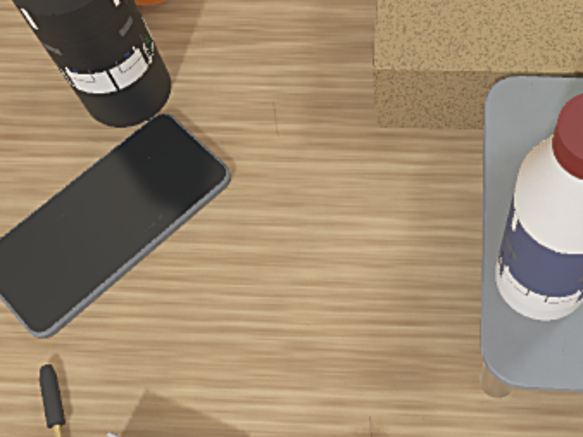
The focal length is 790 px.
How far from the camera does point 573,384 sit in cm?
36.5

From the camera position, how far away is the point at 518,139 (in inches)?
16.72

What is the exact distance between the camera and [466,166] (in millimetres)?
495

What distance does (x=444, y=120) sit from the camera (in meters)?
0.498

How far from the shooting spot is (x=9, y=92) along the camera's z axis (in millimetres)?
569
